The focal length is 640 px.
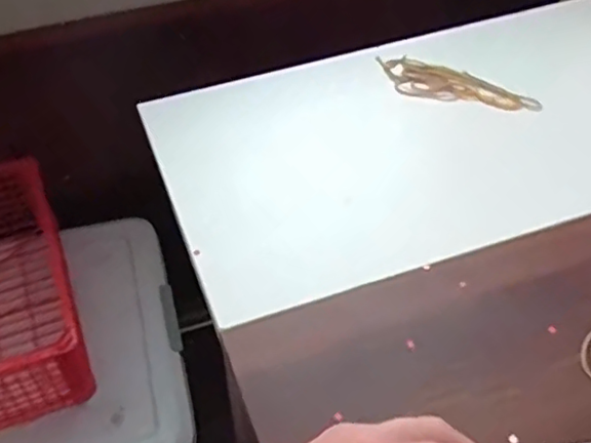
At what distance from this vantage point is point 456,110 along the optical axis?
633 mm

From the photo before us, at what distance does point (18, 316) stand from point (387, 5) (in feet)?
2.497

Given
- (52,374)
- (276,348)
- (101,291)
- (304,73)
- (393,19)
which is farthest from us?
(393,19)

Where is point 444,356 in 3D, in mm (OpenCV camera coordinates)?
(100, 91, 447)

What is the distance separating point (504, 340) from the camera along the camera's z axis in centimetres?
46.0

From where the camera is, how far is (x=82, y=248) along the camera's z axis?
39.10 inches

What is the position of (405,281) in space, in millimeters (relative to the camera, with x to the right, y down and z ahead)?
(82, 45, 491)

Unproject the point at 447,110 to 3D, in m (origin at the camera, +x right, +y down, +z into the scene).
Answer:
(0.148, -0.109, 0.633)

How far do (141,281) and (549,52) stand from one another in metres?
0.629

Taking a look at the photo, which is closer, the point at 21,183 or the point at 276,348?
the point at 276,348

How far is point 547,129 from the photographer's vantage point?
622mm

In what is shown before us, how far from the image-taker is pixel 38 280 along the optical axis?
3.124 feet

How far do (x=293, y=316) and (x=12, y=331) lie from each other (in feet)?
2.021

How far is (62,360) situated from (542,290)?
0.596 meters

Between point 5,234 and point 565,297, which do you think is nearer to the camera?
point 565,297

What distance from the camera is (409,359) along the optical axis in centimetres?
44.3

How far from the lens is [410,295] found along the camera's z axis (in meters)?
0.482

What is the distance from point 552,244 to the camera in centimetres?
51.3

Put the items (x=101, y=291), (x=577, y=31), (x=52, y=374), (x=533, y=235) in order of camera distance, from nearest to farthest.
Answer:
1. (x=533, y=235)
2. (x=577, y=31)
3. (x=52, y=374)
4. (x=101, y=291)

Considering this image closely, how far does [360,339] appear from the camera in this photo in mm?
454

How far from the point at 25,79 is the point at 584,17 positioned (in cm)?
71.5

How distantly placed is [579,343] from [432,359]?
10.3 centimetres
